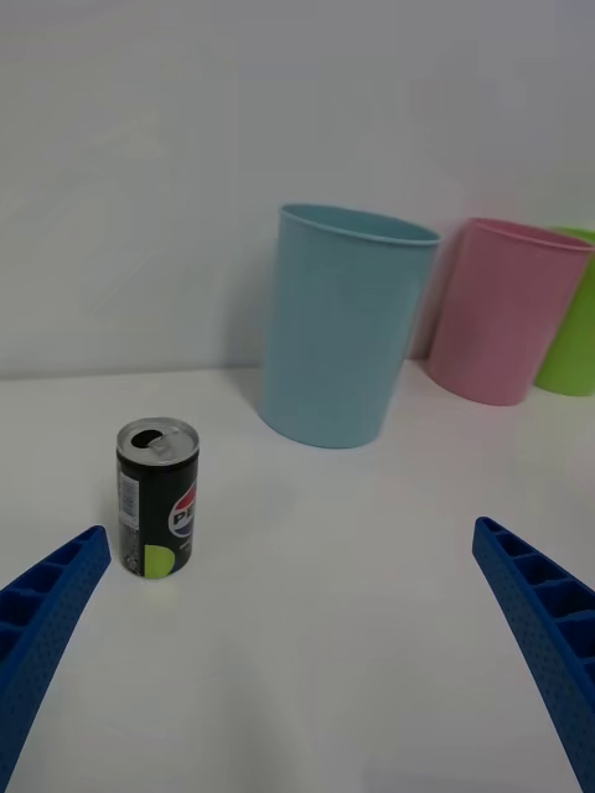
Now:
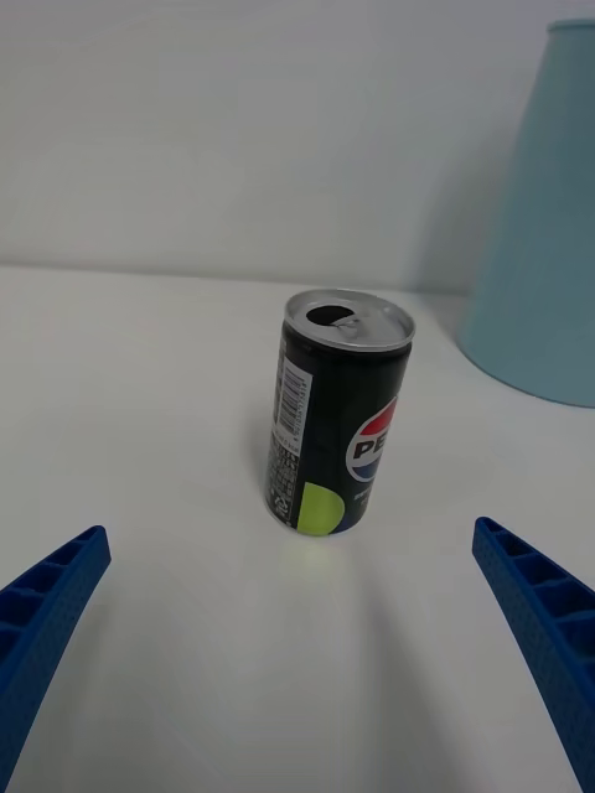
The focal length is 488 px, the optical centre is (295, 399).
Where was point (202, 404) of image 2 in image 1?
[60, 496]
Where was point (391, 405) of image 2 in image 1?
[192, 488]
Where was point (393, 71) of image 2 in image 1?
[180, 215]
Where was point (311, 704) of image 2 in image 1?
[164, 679]
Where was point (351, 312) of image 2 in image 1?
[160, 434]
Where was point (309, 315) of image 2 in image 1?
[132, 441]
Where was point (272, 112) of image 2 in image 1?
[86, 247]
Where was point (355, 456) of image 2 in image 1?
[174, 523]
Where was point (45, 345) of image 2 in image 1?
out of view
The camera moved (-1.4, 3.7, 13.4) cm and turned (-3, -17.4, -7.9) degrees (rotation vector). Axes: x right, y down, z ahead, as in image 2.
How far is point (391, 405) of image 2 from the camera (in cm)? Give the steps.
Same point in image 1: (192, 488)
Lens distortion: small
With the camera's turn undone = (192, 488) rotated by (3, 17.4, 7.9) degrees = (332, 456)
Disparity in x = 332 - 391 = -59 px
Pixels from centre = 332 - 295 = 37 px
Depth = (focal length × move right - pixels from centre × move ahead) / disparity = (488 × (-1.4) - 37 × 13.4) / (-59) = (-683.2 - 495.8) / (-59) = -1179 / (-59) = 20.0 cm
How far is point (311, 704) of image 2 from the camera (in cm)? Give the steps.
Same point in image 1: (164, 679)
Lens distortion: small
With the camera's turn undone = (164, 679) rotated by (3, 17.4, 7.9) degrees = (284, 626)
Disparity in y = 626 - 704 = -78 px
Pixels from centre = 626 - 399 = 227 px
Depth = (focal length × move down - pixels from centre × move ahead) / disparity = (488 × 3.7 - 227 × 13.4) / (-78) = (1805.6 - 3041.8) / (-78) = -1236.2 / (-78) = 15.8 cm
